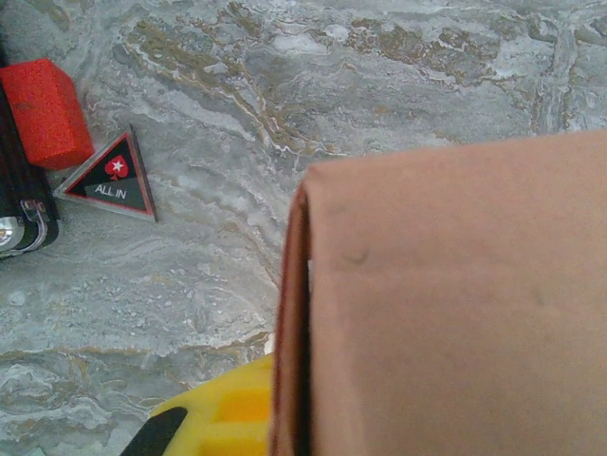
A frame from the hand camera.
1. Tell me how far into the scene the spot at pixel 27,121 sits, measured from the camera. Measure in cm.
22 cm
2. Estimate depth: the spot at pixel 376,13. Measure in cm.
28 cm
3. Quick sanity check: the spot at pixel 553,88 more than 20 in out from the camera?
no
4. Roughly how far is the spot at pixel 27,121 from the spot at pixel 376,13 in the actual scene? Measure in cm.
25 cm
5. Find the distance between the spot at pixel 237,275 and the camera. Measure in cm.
27 cm
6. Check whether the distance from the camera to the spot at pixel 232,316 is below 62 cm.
yes
